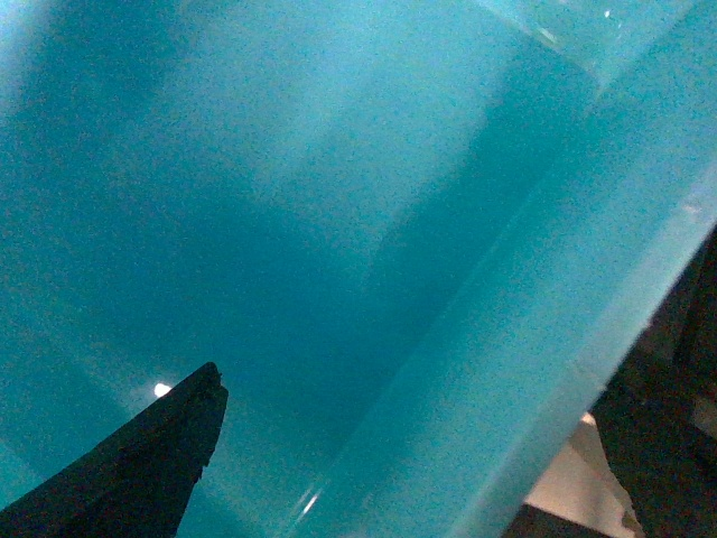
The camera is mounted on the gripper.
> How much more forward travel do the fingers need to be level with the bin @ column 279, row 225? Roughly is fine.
7cm
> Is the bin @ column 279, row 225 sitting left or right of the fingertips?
left
